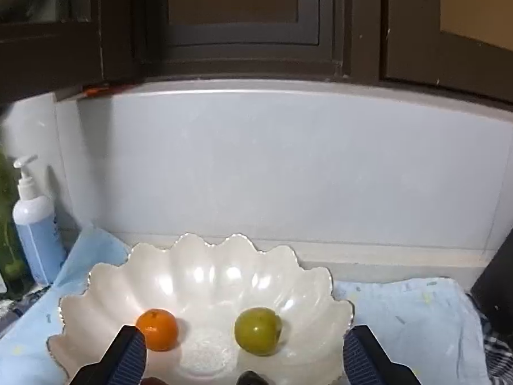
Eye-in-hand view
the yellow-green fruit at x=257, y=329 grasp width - 44 mm
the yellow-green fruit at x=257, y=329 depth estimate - 322 mm
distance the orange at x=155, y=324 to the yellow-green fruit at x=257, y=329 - 101 mm
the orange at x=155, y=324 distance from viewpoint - 334 mm
